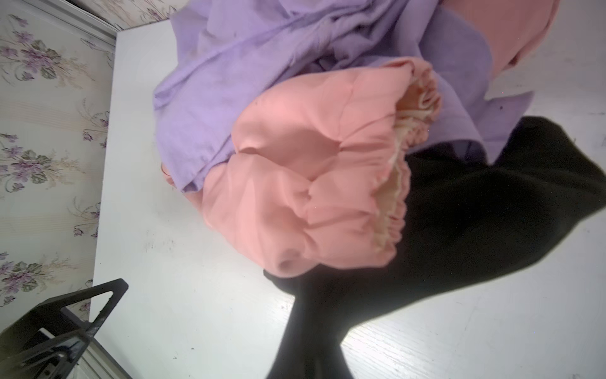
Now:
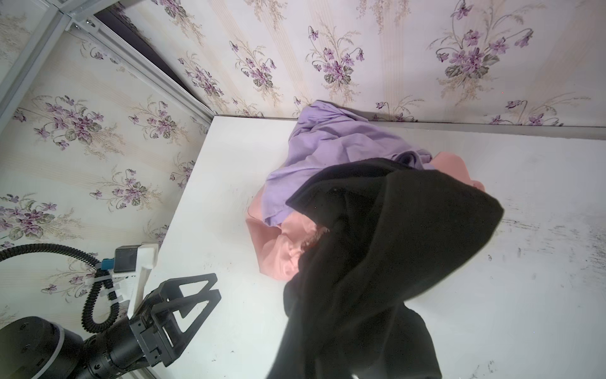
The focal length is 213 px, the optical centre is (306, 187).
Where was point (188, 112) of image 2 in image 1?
[75, 33]
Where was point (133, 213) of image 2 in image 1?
[43, 194]
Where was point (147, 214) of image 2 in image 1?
[67, 191]
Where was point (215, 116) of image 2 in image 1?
[118, 32]
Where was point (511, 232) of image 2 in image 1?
out of view
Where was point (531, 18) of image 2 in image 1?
out of view
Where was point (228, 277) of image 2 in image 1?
[173, 259]
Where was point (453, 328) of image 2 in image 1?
[503, 322]
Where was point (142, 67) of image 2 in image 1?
out of view
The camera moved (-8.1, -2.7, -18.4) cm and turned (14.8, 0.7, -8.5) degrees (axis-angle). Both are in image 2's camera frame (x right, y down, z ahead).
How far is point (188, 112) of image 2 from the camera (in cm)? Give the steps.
Match in image 1: (75, 33)
Lens distortion: small, but non-square pixels can throw off triangulation
Depth: about 74.5 cm
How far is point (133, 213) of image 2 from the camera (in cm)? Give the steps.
Match in image 1: (43, 194)
Lens distortion: small
Corrected for the turn = (43, 194) rotated by (-14.8, -0.7, 8.5) degrees = (29, 210)
Shift in x = 29 - 133 = -104 px
Pixels from centre = 29 - 306 = -277 px
Depth = (focal length * move right - pixels from centre * move ahead) / shift = (213 * (-8.1) - (-277) * (-18.4)) / (-104) = (-1725.3 - 5096.8) / (-104) = -6822.1 / (-104) = 65.6 cm
